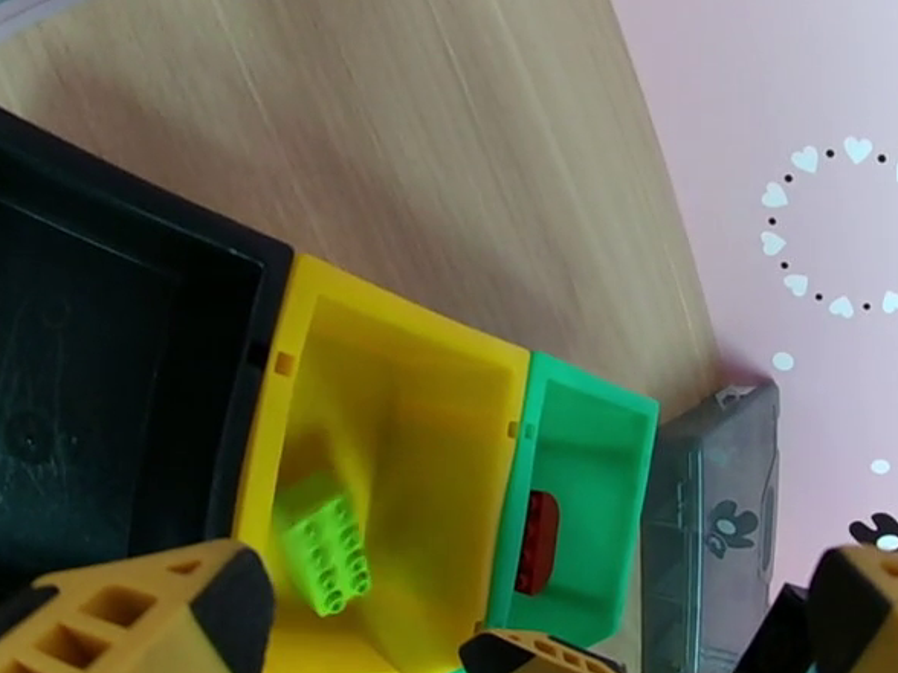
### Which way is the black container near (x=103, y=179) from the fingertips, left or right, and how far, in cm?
11.7 cm to the left to line up with the black container near (x=103, y=179).

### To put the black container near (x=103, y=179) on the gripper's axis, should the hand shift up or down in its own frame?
To aim directly at the black container near (x=103, y=179), the end effector must shift, in its own frame, up.

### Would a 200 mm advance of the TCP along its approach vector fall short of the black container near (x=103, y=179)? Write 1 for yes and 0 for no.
0

